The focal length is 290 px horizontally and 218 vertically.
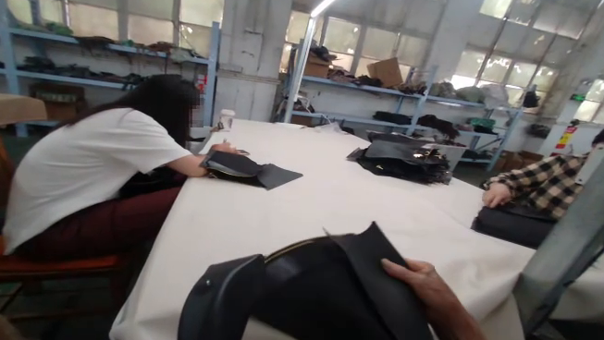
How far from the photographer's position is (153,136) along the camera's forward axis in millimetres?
905

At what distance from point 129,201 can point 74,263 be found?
303 mm

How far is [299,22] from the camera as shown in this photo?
357.7cm

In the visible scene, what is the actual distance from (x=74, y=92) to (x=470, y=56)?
20.653 ft

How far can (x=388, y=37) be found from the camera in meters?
4.327

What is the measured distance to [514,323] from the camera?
481 millimetres

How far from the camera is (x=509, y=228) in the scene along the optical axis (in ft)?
2.540

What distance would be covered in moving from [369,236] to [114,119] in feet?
2.747

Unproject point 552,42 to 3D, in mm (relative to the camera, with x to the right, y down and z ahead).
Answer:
(4447, -2995, 4817)

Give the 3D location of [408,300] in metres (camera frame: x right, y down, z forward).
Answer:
(0.131, 0.213, 0.354)

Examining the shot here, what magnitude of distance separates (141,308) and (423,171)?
3.812 feet

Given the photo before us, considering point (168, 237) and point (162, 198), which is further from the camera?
point (162, 198)

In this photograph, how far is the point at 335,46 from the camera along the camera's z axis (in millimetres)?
3987

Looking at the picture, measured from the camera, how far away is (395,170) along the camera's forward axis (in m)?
1.258

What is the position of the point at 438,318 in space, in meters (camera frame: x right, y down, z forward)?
(0.163, 0.234, 0.342)

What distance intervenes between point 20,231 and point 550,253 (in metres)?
1.259

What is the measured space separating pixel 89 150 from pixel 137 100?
29.7 centimetres

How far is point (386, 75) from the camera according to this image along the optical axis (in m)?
3.718

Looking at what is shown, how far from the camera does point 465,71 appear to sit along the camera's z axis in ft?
15.512
